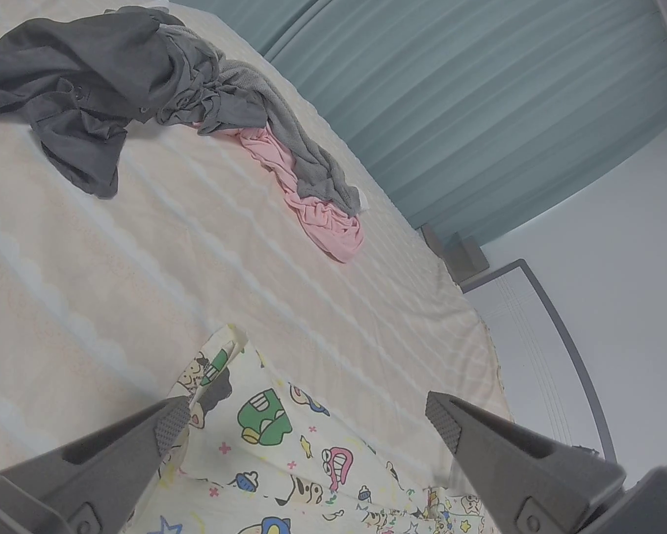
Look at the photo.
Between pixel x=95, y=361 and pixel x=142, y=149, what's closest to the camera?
That would be pixel x=95, y=361.

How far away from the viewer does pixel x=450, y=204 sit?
Its depth is about 155.4 cm.

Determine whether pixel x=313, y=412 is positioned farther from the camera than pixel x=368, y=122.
No

